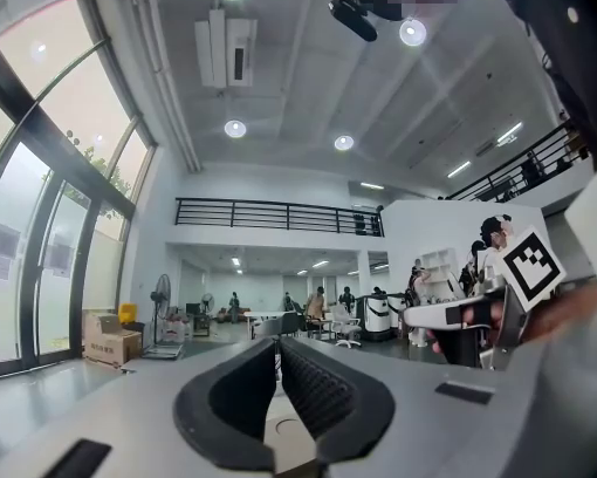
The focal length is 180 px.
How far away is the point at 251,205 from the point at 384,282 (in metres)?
5.724

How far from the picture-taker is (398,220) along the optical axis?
14.998ft

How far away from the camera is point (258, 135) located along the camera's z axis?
4691 mm

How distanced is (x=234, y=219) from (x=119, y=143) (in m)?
2.982

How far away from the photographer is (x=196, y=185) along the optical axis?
4.314 meters

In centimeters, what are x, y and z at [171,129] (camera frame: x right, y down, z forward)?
(-281.7, -260.1, 307.6)

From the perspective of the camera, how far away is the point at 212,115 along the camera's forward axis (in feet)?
12.394

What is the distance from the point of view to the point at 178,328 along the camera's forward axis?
113.28 inches

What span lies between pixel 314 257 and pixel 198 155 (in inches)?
186.79

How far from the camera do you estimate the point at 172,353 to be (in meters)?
1.850

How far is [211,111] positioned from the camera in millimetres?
3676

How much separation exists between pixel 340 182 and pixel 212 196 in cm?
383.8

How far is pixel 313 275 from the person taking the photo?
6513 millimetres

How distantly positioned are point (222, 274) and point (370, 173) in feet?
20.905

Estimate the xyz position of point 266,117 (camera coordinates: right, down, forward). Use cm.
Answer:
(-78.1, -330.5, 422.8)

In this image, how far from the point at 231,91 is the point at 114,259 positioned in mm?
4416

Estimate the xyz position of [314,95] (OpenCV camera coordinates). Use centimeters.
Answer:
(50.1, -363.2, 384.7)

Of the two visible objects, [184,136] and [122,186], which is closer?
[122,186]

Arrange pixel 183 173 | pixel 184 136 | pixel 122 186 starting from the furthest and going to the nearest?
pixel 183 173 > pixel 184 136 > pixel 122 186

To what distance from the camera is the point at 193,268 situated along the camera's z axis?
18.549 feet

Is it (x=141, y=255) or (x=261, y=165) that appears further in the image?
(x=261, y=165)

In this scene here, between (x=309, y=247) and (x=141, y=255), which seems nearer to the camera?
(x=141, y=255)

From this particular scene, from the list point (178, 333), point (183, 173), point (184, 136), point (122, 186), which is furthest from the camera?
point (183, 173)
